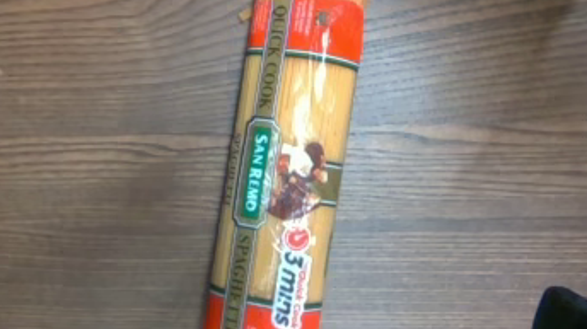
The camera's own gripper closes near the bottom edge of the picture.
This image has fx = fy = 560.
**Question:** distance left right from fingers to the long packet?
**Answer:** right 4.2 centimetres

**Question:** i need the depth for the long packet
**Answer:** about 40.1 centimetres

